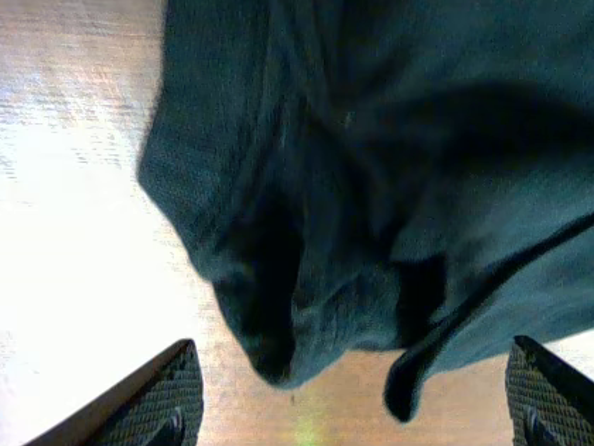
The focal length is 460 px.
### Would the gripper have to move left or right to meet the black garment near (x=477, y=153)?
Right

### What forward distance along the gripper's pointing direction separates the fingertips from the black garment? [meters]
0.020 meters

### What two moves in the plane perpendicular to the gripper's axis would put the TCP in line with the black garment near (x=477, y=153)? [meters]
Right by 0.026 meters / up by 0.038 meters

